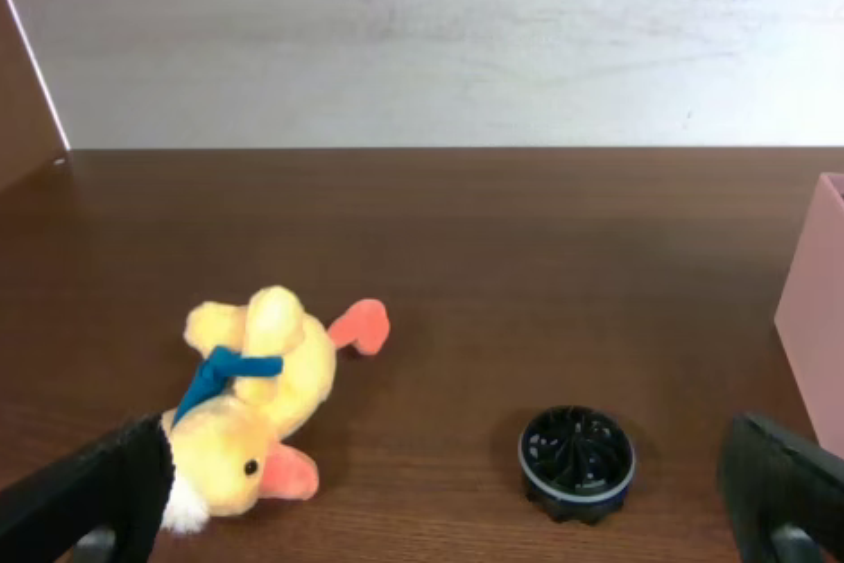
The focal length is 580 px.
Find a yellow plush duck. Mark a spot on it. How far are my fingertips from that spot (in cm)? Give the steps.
Where the fingertips would meet: at (443, 447), depth ≈ 9.5 cm
Yellow plush duck: at (264, 345), depth ≈ 27.6 cm
Forward = object depth - fingertip depth = 27.6 - 9.5 = 18.1 cm
Right of the fingertips ≈ -8.7 cm
Down from the fingertips ≈ 1.5 cm
Distance = sqrt(forward^2 + right^2 + down^2) = sqrt(18.1^2 + (-8.7)^2 + 1.5^2) = 20.1 cm
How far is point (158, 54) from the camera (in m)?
0.62
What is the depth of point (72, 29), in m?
0.62
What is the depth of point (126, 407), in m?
0.34
